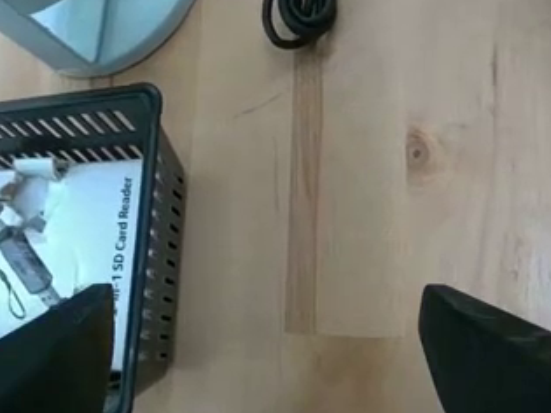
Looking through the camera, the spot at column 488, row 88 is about 21.4 centimetres away.
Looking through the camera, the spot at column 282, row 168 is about 22.8 centimetres away.
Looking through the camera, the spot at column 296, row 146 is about 22.9 centimetres away.
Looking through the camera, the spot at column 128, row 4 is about 25.9 centimetres away.
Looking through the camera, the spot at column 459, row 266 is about 20.1 centimetres away.
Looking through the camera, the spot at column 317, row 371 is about 20.4 centimetres away.
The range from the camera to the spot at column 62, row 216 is 22.7 centimetres.
